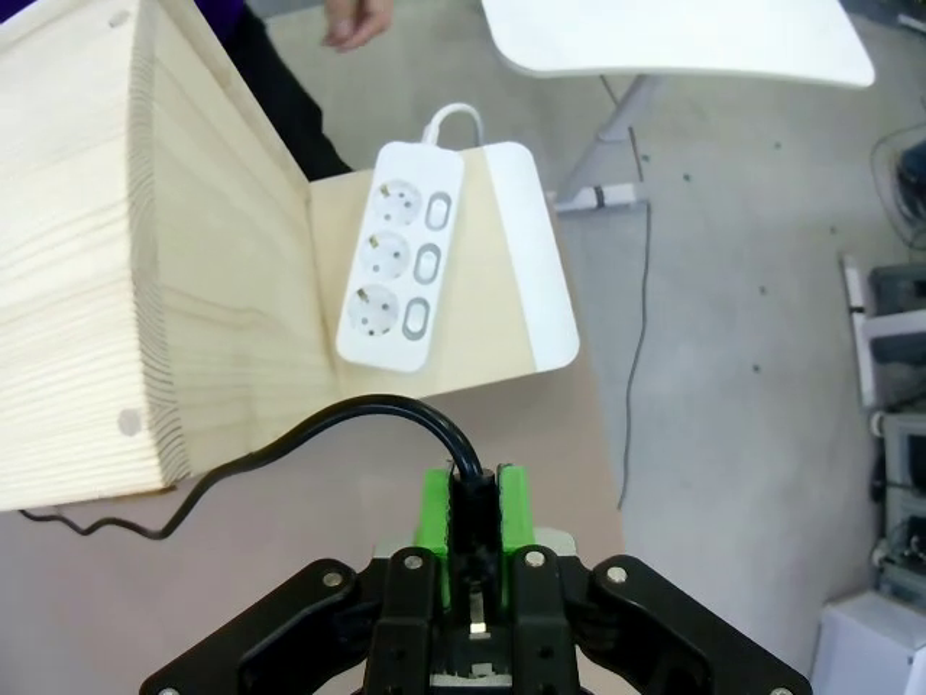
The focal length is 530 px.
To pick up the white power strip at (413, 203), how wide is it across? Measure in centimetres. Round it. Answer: 7
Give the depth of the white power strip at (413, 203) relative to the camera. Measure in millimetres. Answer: 388
